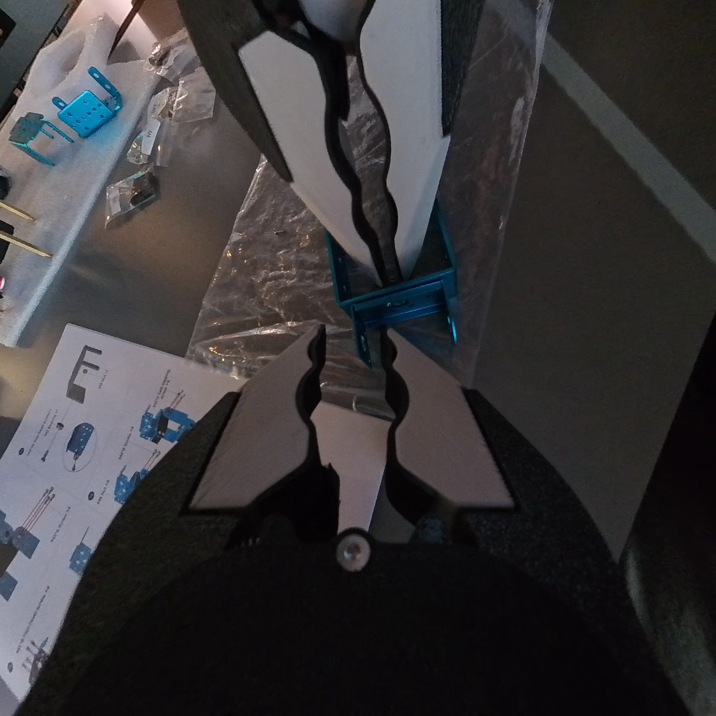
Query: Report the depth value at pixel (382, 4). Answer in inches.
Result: 3.4 inches from the camera.
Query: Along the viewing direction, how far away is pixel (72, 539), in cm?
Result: Around 18.9 centimeters.
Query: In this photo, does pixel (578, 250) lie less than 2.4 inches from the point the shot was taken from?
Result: No.
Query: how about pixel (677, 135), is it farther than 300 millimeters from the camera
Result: No.
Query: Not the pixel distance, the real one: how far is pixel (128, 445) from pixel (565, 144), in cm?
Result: Best guess: 30.6 centimeters.
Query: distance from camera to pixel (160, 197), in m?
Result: About 0.252 meters.
